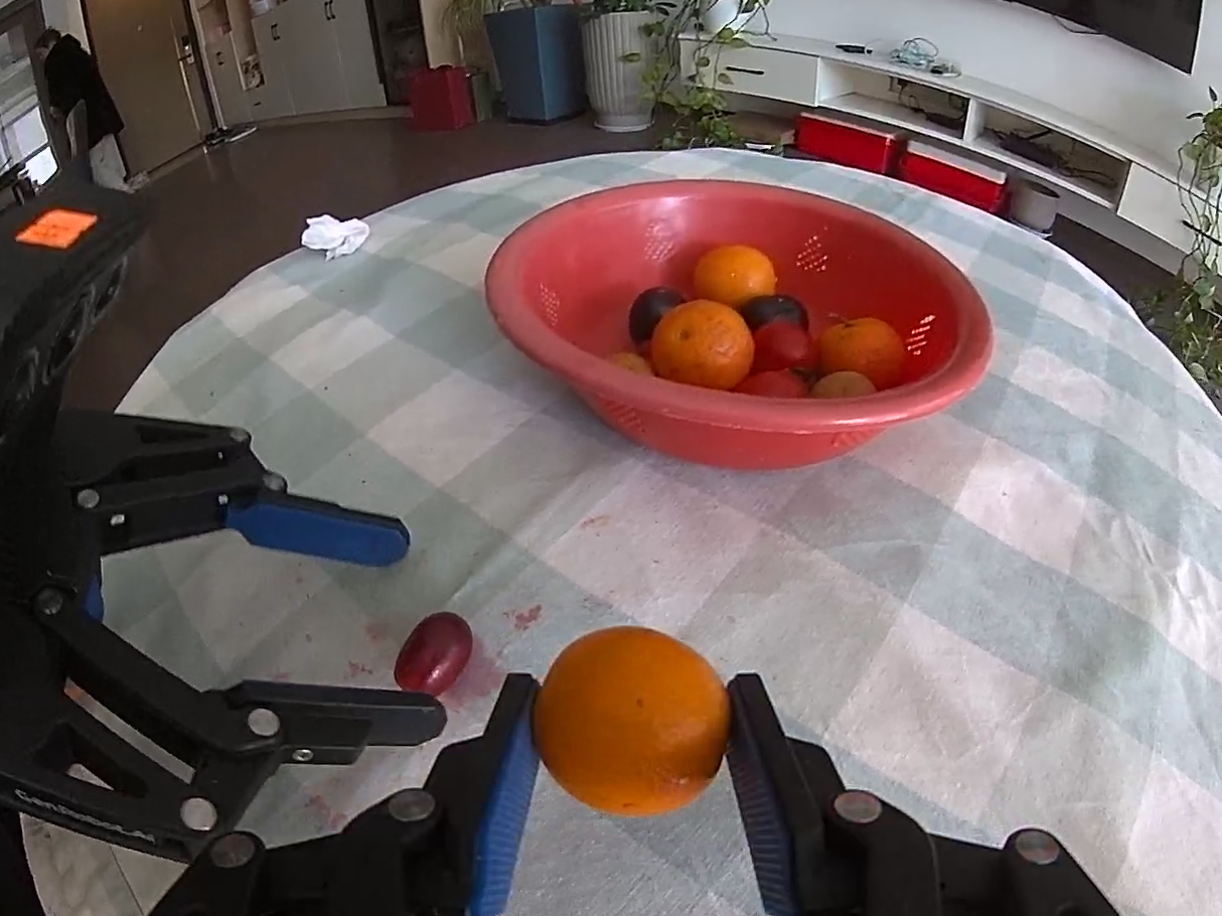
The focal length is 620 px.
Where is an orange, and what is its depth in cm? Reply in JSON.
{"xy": [633, 721], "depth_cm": 10.1}
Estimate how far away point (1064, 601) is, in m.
0.18
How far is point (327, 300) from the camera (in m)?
0.33
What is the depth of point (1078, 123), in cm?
117.3
